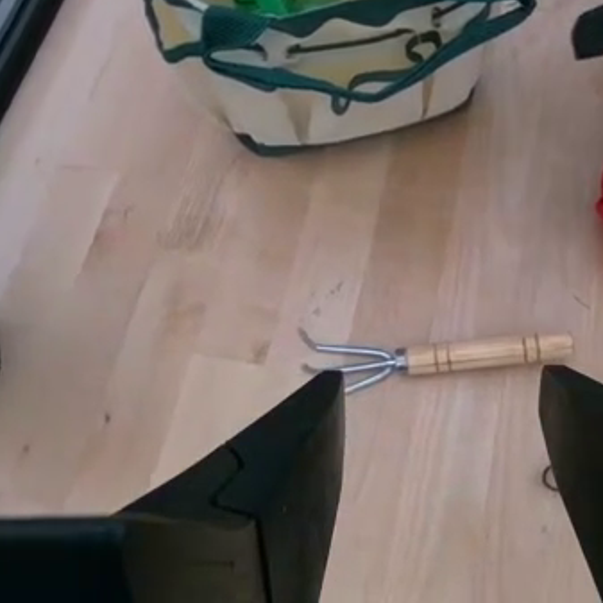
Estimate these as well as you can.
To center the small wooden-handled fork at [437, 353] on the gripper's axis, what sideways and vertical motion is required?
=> right by 1.9 cm, down by 9.3 cm
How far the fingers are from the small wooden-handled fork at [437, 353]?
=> 22.3 cm
